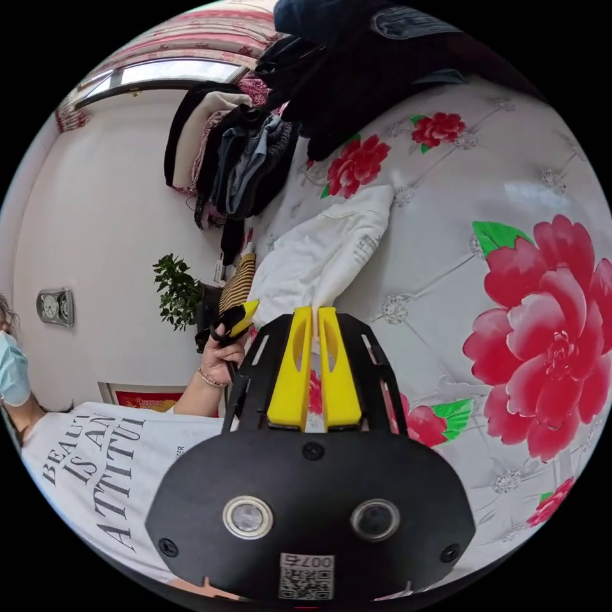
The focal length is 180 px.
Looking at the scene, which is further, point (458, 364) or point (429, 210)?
point (429, 210)

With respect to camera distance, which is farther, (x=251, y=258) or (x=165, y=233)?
(x=165, y=233)

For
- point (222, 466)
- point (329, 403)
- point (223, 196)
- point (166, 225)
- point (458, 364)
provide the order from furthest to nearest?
point (166, 225) > point (223, 196) > point (458, 364) > point (329, 403) > point (222, 466)

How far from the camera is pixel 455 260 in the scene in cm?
11.3

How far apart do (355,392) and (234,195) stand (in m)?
0.58

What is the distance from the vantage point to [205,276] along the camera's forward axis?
41.02 inches

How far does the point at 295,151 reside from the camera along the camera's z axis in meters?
0.39

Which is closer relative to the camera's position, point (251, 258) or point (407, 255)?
point (407, 255)

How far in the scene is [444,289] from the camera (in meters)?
0.12

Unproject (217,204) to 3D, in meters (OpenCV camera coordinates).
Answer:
(-0.284, -0.347, 0.472)

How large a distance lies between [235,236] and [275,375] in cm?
86.4

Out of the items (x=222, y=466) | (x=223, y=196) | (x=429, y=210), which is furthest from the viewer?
(x=223, y=196)

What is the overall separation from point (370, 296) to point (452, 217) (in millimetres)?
114

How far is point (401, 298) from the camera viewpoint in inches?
6.11

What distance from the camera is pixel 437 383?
0.12m

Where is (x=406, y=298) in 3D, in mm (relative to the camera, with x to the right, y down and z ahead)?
(92, -14, 151)

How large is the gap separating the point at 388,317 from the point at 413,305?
0.03 meters

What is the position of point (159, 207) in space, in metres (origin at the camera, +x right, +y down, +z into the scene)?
(-0.922, -0.658, 0.775)

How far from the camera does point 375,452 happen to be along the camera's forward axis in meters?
0.04

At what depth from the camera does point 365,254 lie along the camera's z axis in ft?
0.49

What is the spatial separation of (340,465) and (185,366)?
1354 mm

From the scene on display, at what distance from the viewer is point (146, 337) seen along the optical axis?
2.844 ft

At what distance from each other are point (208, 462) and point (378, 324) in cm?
17.4
